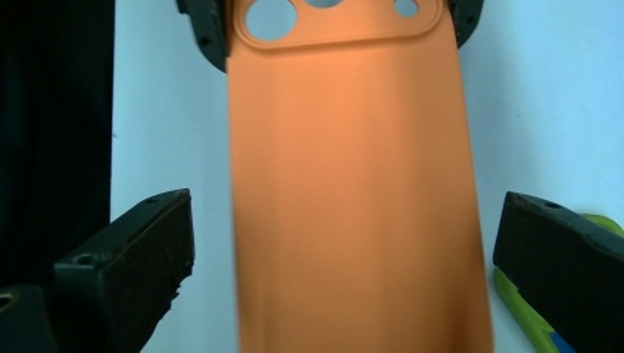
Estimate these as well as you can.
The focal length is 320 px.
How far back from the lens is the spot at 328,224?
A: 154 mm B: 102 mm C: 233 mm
B
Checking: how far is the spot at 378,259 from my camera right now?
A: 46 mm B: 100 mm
B
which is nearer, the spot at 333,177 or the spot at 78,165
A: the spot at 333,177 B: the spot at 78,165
A
